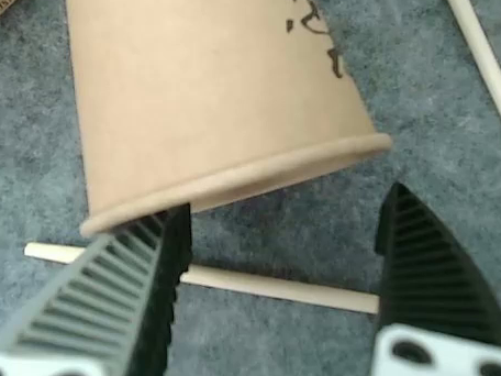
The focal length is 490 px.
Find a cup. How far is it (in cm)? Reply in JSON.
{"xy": [197, 43], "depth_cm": 10.0}
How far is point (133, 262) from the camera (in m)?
0.097
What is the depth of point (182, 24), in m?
0.102
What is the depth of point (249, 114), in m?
0.095
